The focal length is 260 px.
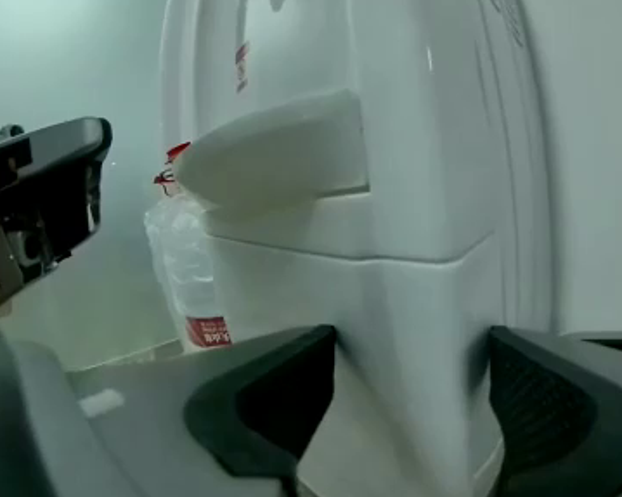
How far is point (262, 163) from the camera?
106 millimetres

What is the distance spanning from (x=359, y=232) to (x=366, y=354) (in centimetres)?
4.8

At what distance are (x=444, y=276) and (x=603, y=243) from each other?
28.4 centimetres

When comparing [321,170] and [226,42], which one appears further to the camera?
[226,42]

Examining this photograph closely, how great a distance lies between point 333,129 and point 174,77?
1015 mm

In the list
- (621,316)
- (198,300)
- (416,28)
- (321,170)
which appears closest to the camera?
(416,28)

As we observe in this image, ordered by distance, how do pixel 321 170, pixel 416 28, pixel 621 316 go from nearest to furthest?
pixel 416 28 → pixel 321 170 → pixel 621 316

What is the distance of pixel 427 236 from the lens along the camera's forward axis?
2.78 inches

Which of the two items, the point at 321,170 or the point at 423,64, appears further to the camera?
the point at 321,170

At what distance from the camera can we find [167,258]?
1.633 ft

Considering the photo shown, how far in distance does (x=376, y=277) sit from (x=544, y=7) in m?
0.37

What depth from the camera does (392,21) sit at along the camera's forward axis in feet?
0.20

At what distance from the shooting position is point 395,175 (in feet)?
0.24

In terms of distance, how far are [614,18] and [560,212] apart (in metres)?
0.24

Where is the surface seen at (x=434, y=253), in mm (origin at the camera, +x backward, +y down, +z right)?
(-70, 2, 35)

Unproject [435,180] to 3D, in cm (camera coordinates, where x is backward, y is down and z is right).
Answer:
(-6.6, -1.9, 3.4)

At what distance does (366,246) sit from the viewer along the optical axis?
3.52 inches

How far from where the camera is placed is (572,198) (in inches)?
7.35

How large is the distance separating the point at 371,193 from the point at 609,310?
337 millimetres

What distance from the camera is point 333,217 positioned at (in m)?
0.10

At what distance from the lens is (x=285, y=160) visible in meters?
0.10

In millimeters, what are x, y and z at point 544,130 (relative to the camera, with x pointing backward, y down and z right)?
(-191, -126, 252)
